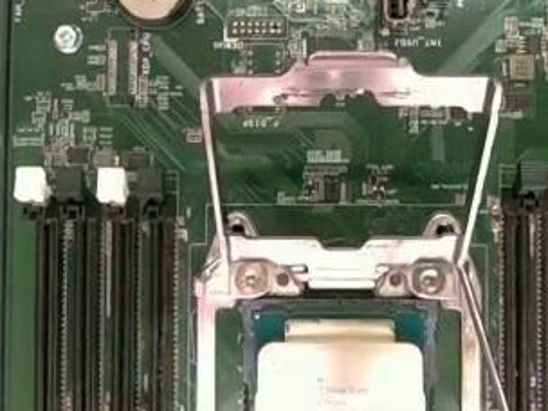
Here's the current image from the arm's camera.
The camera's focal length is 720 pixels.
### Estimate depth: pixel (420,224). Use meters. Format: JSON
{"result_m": 0.192}

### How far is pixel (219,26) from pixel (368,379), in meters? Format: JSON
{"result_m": 0.101}

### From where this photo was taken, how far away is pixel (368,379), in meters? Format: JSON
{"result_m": 0.186}

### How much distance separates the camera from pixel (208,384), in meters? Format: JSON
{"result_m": 0.194}

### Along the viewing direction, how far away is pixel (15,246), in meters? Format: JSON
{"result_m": 0.194}

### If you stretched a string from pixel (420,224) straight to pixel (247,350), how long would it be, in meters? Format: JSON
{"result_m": 0.057}

